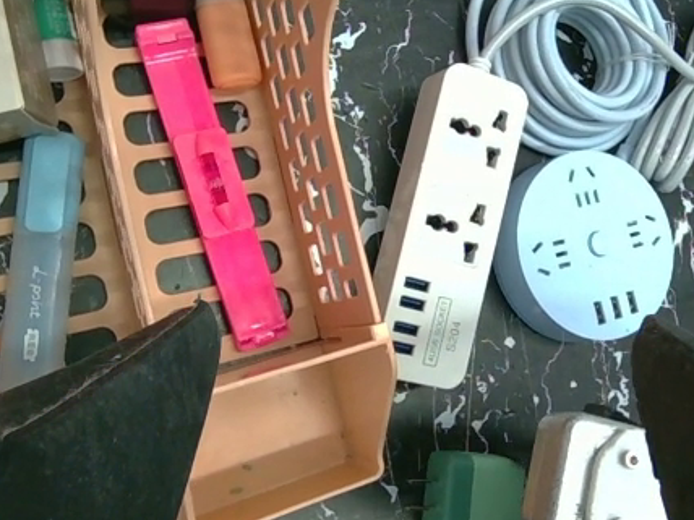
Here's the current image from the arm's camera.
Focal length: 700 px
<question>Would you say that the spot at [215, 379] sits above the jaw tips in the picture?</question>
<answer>No.</answer>
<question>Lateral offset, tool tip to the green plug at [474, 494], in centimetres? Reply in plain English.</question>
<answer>With respect to the gripper tips, the lateral displacement of the green plug at [474, 494] is 2.4 cm right.</answer>
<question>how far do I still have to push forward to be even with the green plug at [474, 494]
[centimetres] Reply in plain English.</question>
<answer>The forward distance from the fingertips along the approach axis to the green plug at [474, 494] is 4.1 cm.</answer>
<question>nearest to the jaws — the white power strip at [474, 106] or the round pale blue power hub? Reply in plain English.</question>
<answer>Considering the white power strip at [474, 106] and the round pale blue power hub, the one nearest the gripper tips turns out to be the white power strip.</answer>
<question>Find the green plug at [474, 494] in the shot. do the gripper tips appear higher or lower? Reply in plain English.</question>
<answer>In the shot, the gripper tips appear higher than the green plug at [474, 494].</answer>
